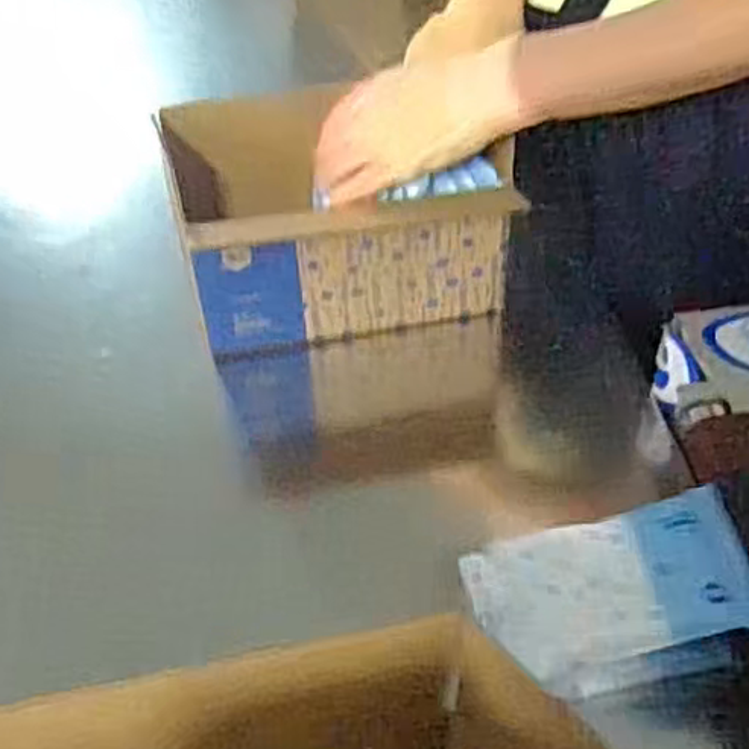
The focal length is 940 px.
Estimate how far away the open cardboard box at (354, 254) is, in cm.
73.4
